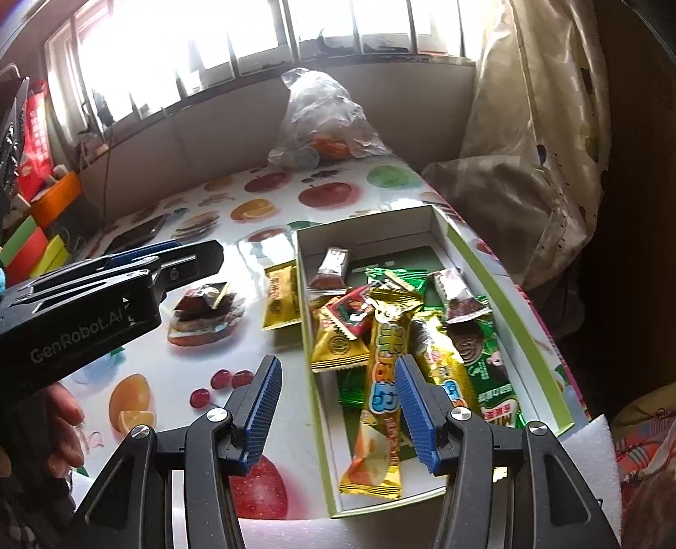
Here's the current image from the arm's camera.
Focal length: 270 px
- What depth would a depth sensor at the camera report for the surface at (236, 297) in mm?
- 264 mm.
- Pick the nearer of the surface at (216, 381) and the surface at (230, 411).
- The surface at (230, 411).
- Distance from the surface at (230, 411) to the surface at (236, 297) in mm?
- 201 mm.
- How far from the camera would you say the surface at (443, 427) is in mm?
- 68 mm.
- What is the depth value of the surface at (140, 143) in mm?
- 489 mm.
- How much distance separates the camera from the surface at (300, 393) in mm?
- 182 mm.
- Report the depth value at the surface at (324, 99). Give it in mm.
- 397 mm.
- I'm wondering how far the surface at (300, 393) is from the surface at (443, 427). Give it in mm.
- 134 mm.
